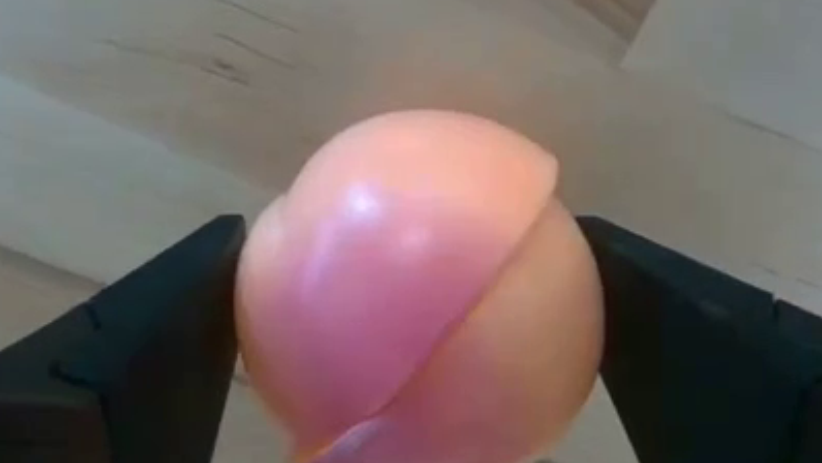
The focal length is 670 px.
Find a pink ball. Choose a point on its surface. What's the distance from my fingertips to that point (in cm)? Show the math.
Where the fingertips would meet: pixel (429, 248), depth: about 10.9 cm
Pink ball: pixel (422, 300), depth: about 8.1 cm
Ahead = object depth - fingertip depth = 8.1 - 10.9 = -2.8 cm
Right of the fingertips: about -0.4 cm
Down from the fingertips: about 0.1 cm
Distance = sqrt(ahead^2 + right^2 + down^2) = sqrt((-2.8)^2 + (-0.4)^2 + 0.1^2) = 2.8 cm
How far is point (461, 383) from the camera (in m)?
0.081
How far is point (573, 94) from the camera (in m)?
0.118
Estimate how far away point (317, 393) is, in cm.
8.2
